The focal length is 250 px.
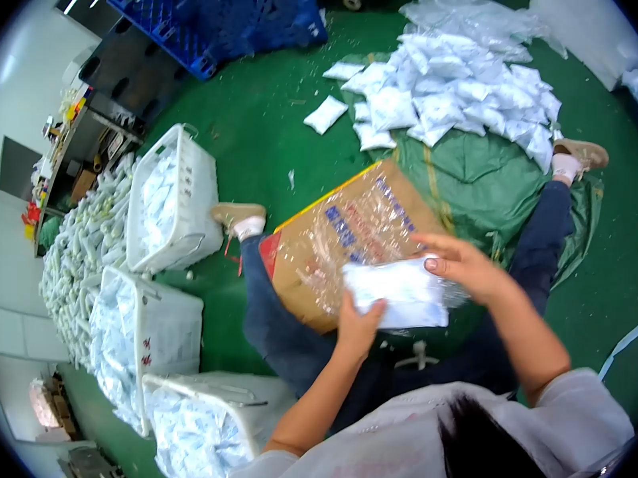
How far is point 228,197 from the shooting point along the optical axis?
1.059m

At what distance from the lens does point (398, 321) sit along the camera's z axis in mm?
347

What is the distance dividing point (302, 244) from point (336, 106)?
0.629 m

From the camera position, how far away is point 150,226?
86.9cm

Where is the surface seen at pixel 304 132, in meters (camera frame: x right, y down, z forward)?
(-0.061, -0.452, 0.975)

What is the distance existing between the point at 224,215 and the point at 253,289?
1.331 ft

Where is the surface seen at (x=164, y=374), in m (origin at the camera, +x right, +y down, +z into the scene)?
(-0.587, 0.516, 0.688)

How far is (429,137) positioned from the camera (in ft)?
2.338

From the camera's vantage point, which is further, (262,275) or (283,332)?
(262,275)

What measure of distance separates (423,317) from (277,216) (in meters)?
0.698

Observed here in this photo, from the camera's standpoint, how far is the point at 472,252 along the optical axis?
275mm

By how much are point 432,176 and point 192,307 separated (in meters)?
1.047

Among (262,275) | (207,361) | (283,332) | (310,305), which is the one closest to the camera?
(283,332)

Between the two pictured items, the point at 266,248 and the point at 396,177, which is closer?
the point at 396,177

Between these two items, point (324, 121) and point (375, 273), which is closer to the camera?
point (375, 273)

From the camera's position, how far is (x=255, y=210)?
2.936 feet

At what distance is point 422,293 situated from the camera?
1.094ft

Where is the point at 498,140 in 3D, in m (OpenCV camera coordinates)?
(0.635, -0.345, 0.644)

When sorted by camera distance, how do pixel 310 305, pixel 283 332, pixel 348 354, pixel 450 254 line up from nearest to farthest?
pixel 450 254 < pixel 348 354 < pixel 283 332 < pixel 310 305

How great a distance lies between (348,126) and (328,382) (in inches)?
33.76

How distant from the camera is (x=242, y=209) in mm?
894

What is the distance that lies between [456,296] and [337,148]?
72.4 cm

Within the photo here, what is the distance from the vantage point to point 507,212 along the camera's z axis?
2.004ft
